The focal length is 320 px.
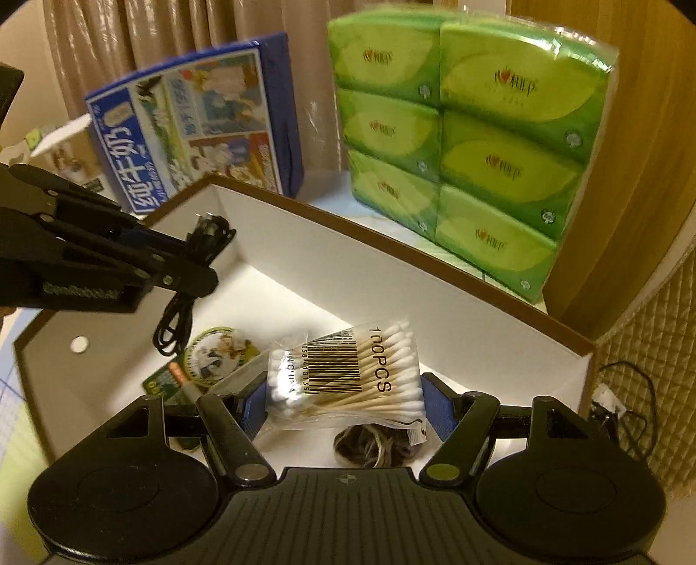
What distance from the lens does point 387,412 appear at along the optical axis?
0.398 feet

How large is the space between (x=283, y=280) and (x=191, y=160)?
0.211 m

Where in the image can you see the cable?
[207,240]

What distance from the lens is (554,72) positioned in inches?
5.58

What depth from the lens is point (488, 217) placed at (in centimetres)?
27.8

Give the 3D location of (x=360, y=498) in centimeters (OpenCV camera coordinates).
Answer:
(0.2, 3.5, 5.0)

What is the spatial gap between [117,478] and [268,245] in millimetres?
263

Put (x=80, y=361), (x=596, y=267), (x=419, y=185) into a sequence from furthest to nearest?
(x=596, y=267)
(x=419, y=185)
(x=80, y=361)

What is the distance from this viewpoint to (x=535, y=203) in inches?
9.11

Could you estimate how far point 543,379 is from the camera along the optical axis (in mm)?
183

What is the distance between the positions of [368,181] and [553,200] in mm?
217

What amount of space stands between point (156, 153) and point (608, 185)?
0.693 metres

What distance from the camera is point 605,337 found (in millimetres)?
582

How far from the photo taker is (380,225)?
0.383m

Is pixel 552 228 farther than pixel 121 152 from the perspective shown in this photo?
No

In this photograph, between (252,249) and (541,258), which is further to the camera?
(252,249)

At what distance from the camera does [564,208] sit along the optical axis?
21.2 centimetres

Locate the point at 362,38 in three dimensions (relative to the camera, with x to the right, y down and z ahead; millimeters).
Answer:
(12, -238, 225)

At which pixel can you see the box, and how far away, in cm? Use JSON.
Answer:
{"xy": [479, 343], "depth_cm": 20.4}
